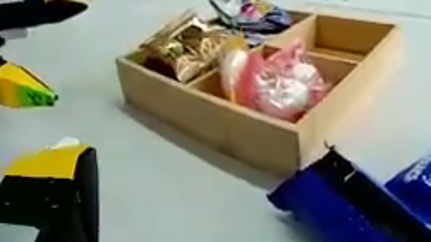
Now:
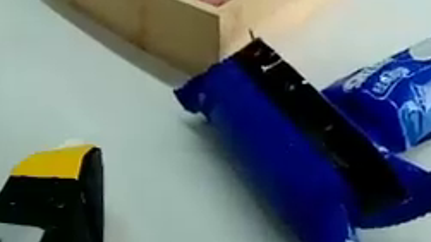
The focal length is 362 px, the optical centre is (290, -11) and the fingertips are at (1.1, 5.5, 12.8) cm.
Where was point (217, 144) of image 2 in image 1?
[305, 233]
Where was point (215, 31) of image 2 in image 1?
[295, 145]
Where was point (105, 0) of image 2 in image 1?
[189, 116]
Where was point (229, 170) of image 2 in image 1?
out of view
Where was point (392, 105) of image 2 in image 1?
out of view
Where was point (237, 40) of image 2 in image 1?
[315, 149]
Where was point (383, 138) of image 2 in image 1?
out of view
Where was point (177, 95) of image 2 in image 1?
[269, 198]
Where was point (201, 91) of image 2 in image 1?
[289, 193]
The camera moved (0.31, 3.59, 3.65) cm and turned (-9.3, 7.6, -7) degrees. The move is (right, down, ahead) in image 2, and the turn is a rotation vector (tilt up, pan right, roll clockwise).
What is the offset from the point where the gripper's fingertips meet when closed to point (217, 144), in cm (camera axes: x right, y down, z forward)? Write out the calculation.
Match in image 1: (305, 233)
Lens distortion: too large to triangulate
Depth ~ 15.1 cm
Right of the camera ~ -3.3 cm
Down from the camera ~ 7.0 cm
Offset = (right, down, depth) - fingertips = (-3.3, 7.0, 15.1) - (1.1, 5.5, 12.8) = (-4.4, 1.5, 2.3) cm
Between the fingers? no
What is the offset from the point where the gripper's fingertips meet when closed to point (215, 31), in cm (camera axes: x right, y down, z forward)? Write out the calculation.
Match in image 1: (295, 145)
Lens distortion: too large to triangulate
Depth ~ 17.5 cm
Right of the camera = (x - centre x) * depth / focal length = (215 - 290) * 17.5 / 362 = -3.6 cm
Down from the camera = (y - centre y) * depth / focal length = (31 - (-11)) * 17.5 / 362 = 2.0 cm
Offset = (right, down, depth) - fingertips = (-3.6, 2.0, 17.5) - (1.1, 5.5, 12.8) = (-4.7, -3.5, 4.7) cm
Between the fingers? no
